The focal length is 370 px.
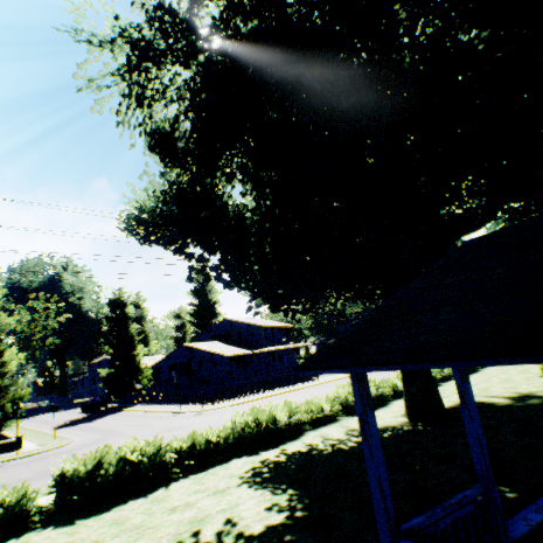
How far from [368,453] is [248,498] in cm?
660

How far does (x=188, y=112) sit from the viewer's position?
13.6 meters

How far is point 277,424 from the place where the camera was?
17.0 meters

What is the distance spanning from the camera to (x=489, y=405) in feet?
59.1

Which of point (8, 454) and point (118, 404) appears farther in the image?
point (118, 404)

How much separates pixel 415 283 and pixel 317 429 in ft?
42.0

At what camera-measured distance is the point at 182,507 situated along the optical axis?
1029 centimetres

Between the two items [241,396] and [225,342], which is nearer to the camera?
[241,396]

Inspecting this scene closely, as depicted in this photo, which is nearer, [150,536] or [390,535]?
[390,535]

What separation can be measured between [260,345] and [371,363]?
50498 mm

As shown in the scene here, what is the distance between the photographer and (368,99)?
47.9 ft

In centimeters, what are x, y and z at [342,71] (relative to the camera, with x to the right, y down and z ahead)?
(257, -728, 1405)

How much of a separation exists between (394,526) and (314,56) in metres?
15.4

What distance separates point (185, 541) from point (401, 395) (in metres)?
19.6

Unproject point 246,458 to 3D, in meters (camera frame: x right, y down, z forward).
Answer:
(-0.99, 7.39, 14.50)

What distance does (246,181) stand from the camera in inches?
500

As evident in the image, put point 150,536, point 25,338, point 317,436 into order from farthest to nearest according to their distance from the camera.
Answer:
point 25,338 > point 317,436 > point 150,536

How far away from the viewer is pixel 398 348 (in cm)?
458

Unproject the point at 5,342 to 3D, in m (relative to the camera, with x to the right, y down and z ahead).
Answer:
(-24.31, 6.54, 32.70)

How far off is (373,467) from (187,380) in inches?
1753

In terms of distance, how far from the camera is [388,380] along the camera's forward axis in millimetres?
24581

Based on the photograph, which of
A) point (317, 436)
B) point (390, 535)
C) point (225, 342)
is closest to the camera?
point (390, 535)

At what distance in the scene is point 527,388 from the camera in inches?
833
